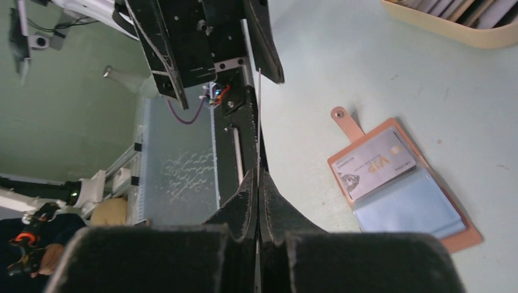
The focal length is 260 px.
[INFO] direct distance the thin credit card seen at (380, 160)–the card holder seen at (408, 206): 0.064 meters
[INFO] real length of the thin credit card seen at (380, 160): 0.089 meters
[INFO] lens-to-thin credit card seen at (380, 160) distance: 0.324 meters
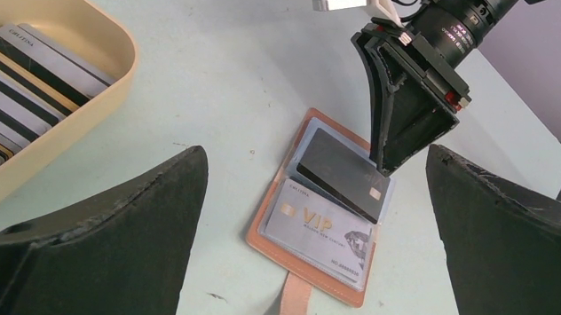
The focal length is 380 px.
[INFO] direct distance the card holder seen at (296, 263)–the dark card seen at (338, 169): 0.093 meters
[INFO] real length of the dark card seen at (338, 169): 0.087 meters
[INFO] lens-to-grey VIP card seen at (322, 232) distance: 0.305 meters
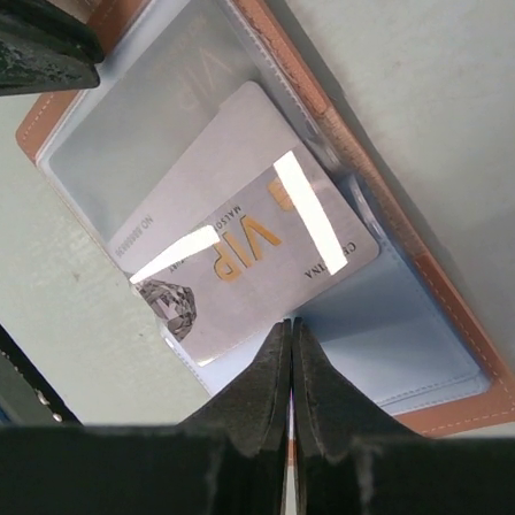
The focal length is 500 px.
[INFO] lens-to-thin credit card seen at (225, 292) distance: 0.155 meters
